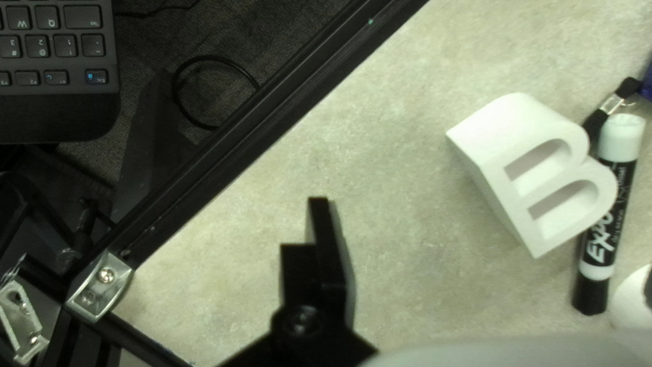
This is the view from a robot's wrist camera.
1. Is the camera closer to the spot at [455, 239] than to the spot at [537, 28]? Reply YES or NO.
NO.
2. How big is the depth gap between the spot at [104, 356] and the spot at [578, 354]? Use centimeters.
Roughly 20.0 cm.
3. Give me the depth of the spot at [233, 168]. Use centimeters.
Roughly 28.6 cm.
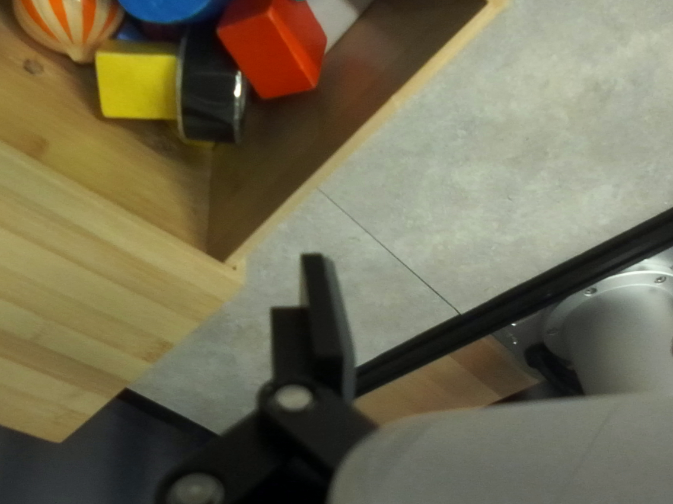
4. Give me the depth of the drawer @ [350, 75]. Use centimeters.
Roughly 28.9 cm.
